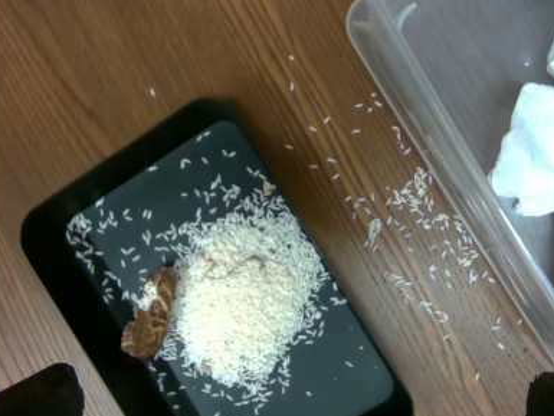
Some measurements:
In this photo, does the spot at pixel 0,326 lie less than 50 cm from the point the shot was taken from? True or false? True
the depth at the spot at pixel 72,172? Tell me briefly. The spot at pixel 72,172 sits about 38.1 cm away.
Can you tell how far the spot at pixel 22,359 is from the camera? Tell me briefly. Depth: 39.4 cm.
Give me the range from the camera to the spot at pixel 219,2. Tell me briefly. I'd say 35.8 cm.
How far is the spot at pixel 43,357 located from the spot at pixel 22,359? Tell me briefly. Somewhere around 1.9 cm.
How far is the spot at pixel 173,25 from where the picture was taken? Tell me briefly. I'd say 36.4 cm.
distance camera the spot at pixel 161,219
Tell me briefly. Around 36.8 cm.
